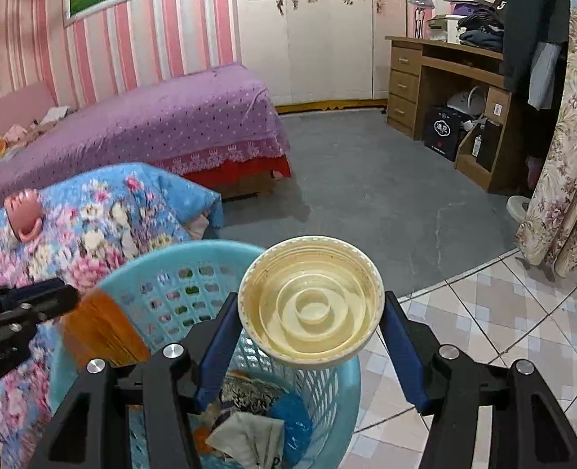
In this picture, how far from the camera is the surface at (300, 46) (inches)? Maybe 77.5 in.
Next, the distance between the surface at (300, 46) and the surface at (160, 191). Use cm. roughly 216.7 cm
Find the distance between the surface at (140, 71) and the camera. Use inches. Roughly 87.7 in.
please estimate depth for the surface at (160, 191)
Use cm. About 45.5 cm from the camera.
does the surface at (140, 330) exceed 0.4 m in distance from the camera no
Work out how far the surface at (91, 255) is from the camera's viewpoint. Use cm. It's 27.6 cm away.
